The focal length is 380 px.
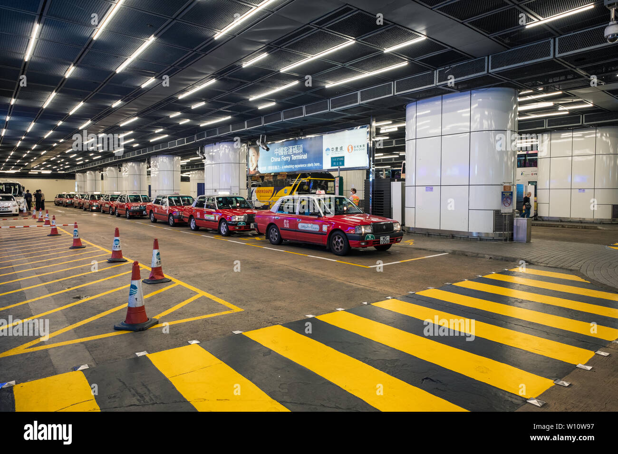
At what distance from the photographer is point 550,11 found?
29.9 feet

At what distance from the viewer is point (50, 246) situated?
43.3 feet

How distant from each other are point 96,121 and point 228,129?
8108mm

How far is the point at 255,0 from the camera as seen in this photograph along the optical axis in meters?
8.75

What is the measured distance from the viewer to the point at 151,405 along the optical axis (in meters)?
3.20

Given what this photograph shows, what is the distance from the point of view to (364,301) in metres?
6.49

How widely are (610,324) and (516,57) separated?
9.05m

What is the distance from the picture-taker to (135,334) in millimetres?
4973

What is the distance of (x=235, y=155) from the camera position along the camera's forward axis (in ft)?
87.2

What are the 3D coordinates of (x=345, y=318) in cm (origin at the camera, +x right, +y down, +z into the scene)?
(54, 135, 559)

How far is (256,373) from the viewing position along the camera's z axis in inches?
149

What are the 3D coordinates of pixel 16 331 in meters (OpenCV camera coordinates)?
(-3.90, 1.39, 5.04)

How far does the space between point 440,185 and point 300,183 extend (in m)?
12.2

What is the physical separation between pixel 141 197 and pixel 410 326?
1115 inches

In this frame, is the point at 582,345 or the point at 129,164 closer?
the point at 582,345

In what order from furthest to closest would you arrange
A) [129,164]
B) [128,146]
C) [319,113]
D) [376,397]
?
[129,164] > [128,146] > [319,113] > [376,397]

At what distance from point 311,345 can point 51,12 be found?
10452 millimetres

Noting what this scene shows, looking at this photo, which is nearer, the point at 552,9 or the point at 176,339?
the point at 176,339

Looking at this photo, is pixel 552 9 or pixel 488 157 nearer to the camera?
pixel 552 9

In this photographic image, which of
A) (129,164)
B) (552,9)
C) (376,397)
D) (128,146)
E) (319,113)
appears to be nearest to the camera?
(376,397)

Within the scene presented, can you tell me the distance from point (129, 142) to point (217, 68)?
2211cm

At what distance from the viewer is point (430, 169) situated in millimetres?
15555

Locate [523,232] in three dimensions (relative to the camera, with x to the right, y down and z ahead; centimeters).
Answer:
(778, 22, 1373)
